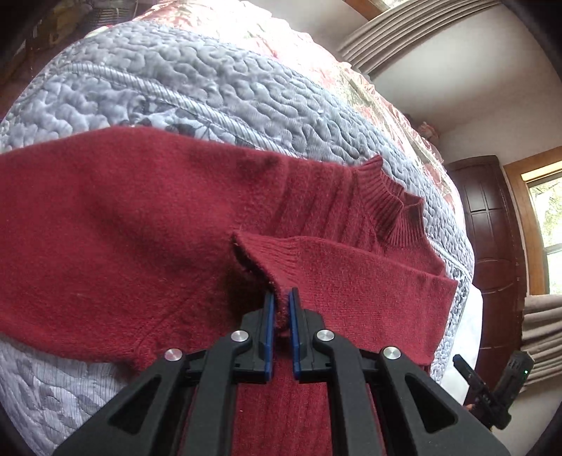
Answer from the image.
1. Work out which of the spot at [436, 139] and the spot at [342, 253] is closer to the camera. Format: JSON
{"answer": "spot at [342, 253]"}
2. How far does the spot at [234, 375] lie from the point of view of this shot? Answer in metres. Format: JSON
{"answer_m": 0.064}
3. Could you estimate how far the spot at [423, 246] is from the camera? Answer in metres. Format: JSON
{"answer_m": 0.293}
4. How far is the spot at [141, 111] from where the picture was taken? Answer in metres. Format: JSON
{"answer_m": 0.134}
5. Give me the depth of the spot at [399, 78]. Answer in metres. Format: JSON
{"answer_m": 1.108}
